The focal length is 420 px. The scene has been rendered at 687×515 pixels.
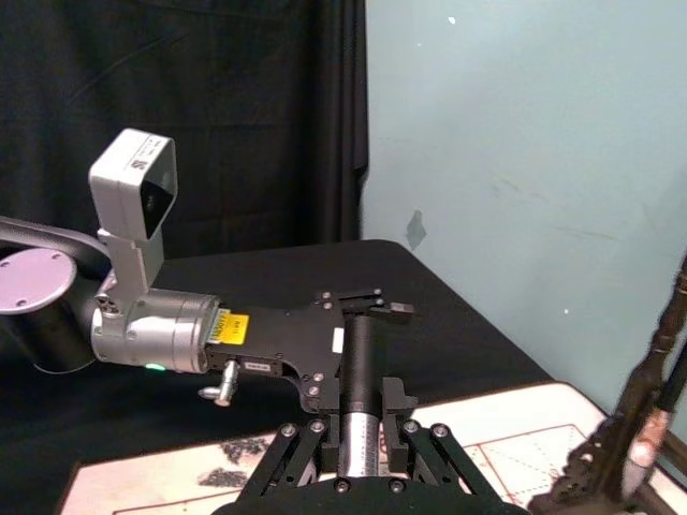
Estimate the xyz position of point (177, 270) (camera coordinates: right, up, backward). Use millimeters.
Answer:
(-267, -22, -692)

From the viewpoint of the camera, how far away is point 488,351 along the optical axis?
49.9 cm

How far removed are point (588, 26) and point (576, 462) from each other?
370mm

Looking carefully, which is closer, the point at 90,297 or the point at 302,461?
the point at 302,461

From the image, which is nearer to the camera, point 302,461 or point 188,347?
point 302,461

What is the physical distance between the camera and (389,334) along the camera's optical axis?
0.530 m

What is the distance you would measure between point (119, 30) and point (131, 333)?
629 millimetres

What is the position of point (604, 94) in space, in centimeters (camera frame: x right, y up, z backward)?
(23.6, 14.5, -37.4)

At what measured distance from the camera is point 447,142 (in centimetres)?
61.5

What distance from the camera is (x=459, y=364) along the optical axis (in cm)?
47.6

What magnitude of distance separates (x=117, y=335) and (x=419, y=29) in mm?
605

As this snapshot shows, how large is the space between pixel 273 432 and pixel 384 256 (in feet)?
1.347

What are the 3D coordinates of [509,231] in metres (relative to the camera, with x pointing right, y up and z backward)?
(0.205, 0.032, -0.514)

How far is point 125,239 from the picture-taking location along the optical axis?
21.7 centimetres

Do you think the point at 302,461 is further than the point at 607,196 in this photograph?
No

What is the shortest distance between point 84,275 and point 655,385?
1.253 ft

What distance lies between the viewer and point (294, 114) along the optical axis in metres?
0.872

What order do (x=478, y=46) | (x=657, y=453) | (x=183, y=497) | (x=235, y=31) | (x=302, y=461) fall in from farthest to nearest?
(x=235, y=31) → (x=478, y=46) → (x=183, y=497) → (x=657, y=453) → (x=302, y=461)

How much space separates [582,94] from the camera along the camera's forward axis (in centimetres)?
39.6

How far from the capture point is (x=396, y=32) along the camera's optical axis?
0.712 metres

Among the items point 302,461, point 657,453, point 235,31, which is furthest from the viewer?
point 235,31

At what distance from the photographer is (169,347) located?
0.286 metres

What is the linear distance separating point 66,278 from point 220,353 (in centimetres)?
11.5
